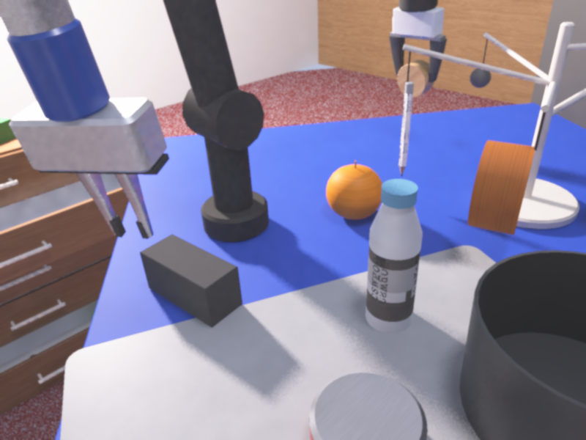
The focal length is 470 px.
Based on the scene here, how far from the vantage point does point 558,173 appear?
727 millimetres

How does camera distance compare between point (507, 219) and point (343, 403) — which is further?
point (507, 219)

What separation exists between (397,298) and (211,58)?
308mm

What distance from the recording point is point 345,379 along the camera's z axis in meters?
0.37

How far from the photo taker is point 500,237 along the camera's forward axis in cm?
58.5

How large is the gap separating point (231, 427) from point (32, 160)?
263mm

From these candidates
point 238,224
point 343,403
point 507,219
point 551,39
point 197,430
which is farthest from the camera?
point 551,39

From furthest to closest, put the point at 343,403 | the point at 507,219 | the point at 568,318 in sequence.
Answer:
the point at 507,219 → the point at 568,318 → the point at 343,403

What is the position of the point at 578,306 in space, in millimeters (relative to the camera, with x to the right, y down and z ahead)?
(253, 76, 416)

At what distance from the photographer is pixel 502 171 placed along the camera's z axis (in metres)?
0.47

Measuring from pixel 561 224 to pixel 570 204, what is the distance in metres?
0.04

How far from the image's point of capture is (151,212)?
2.225 ft

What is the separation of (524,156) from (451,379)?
9.26 inches

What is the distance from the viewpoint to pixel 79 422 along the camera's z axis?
38.5cm

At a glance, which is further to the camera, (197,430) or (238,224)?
(238,224)

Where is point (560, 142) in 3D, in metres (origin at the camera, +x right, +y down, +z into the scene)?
(0.473, -0.137, 0.827)

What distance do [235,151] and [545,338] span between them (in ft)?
1.24

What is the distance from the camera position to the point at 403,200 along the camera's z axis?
0.39 metres

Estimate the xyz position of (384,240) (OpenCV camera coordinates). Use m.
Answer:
(0.079, 0.017, 0.404)

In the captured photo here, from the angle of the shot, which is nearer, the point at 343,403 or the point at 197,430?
the point at 343,403

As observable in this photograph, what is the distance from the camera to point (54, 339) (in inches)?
63.96

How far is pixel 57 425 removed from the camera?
1.34m

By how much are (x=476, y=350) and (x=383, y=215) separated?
0.425 ft
